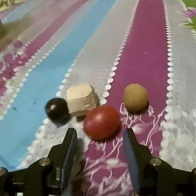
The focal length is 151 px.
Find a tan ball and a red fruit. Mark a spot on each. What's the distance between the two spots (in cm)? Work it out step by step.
Tan ball: at (135, 97), depth ≈ 12.8 cm
Red fruit: at (101, 121), depth ≈ 11.9 cm
Difference in the image plane ≈ 3.6 cm
Depth difference = 12.8 − 11.9 = 0.9 cm
Distance = √(difference in the image plane² + depth difference²) = √(3.6² + 0.9²) = 3.7 cm
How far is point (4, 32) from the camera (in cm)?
27.3
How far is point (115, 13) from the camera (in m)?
0.28
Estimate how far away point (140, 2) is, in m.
0.30
